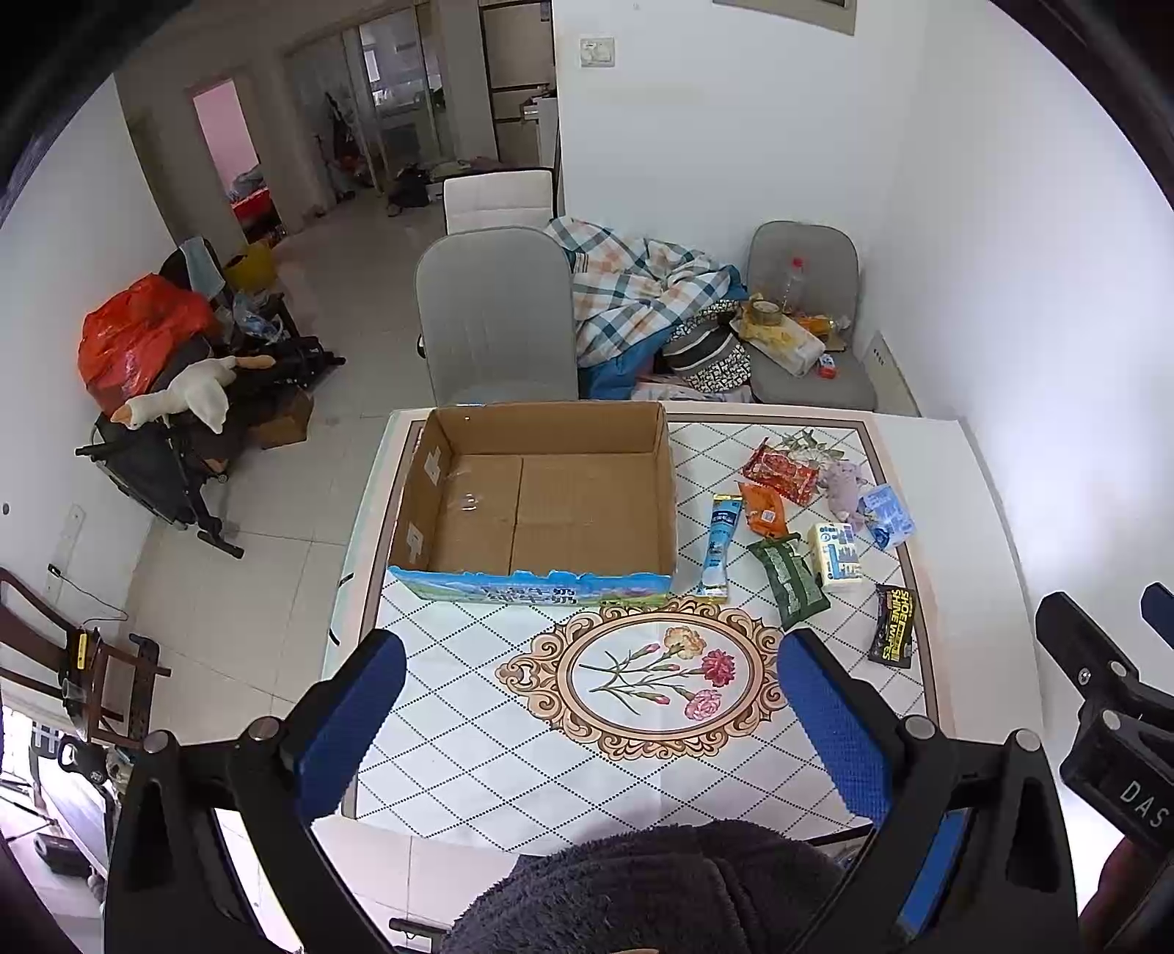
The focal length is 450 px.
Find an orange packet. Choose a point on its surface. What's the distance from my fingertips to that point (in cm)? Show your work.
Where the fingertips would meet: pixel (589, 617), depth ~ 13.1 cm
Orange packet: pixel (764, 501), depth ~ 59.3 cm
Ahead = object depth - fingertip depth = 59.3 - 13.1 = 46.2 cm
Right of the fingertips ~ 24.1 cm
Down from the fingertips ~ -3.2 cm
Straight-line distance = sqrt(ahead**2 + right**2 + down**2) = sqrt(46.2**2 + 24.1**2 + (-3.2)**2) = 52.2 cm
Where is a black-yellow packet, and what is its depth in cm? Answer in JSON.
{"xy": [894, 601], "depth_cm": 51.8}
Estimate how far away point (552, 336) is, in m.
1.030
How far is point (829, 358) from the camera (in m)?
1.166
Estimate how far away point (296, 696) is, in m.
1.134
